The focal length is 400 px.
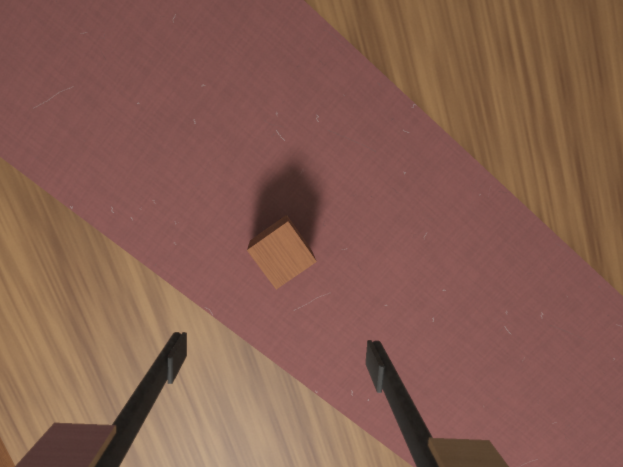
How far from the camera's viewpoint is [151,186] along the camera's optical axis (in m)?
0.266

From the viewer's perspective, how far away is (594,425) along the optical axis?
333 millimetres

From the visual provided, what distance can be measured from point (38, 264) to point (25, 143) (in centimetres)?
8.4

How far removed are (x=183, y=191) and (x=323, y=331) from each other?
0.144 metres

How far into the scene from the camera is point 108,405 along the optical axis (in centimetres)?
29.3

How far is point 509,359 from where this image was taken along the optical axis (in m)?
0.316

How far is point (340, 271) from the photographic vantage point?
29.0 cm

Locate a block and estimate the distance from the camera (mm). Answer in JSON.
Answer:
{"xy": [281, 252], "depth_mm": 251}

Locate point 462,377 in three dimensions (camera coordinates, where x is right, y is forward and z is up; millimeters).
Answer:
(116, 315, -112)

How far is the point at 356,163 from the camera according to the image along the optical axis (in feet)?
0.909

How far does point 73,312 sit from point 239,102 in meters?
0.192

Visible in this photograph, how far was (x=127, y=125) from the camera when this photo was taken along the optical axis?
0.258 m

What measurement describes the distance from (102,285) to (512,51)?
326 millimetres

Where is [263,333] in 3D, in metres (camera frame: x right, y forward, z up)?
(-0.037, 0.293, -0.075)

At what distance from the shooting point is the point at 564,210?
0.978ft
